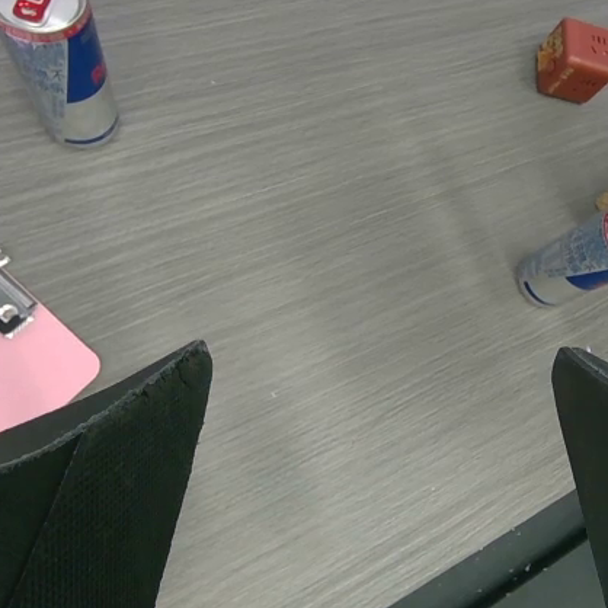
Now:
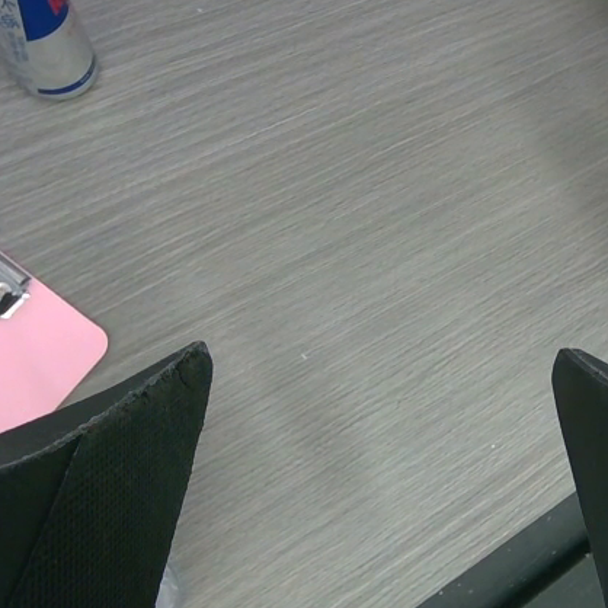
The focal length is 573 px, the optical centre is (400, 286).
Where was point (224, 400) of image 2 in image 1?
hidden
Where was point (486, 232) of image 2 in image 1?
[444, 298]
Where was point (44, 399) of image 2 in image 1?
[36, 413]
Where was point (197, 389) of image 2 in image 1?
on the gripper
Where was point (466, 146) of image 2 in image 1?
[433, 221]
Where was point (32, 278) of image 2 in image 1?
[38, 303]
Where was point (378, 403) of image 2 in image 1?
[335, 442]
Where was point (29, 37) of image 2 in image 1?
[69, 100]
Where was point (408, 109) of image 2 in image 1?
[385, 185]
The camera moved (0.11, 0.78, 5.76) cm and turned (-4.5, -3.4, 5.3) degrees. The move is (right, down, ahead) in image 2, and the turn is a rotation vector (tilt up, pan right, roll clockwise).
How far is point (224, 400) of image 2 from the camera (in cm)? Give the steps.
Match in image 1: hidden, so can't triangulate
Estimated depth ≈ 36.1 cm
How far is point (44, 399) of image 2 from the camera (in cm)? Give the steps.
Match in image 1: (36, 413)
Lens distortion: small
With the camera's turn undone = (36, 413) rotated by (4.5, 3.4, -5.3) degrees = (98, 393)
Parallax in x = 98 - 44 = 54 px
Pixels from centre = 98 - 400 = -302 px
Depth = (focal length * move right - pixels from centre * move ahead) / parallax = (573 * 0.11 - (-302) * 5.76) / 54 = (63.03 - (-1739.52)) / 54 = 1802.55 / 54 = 33.4 cm
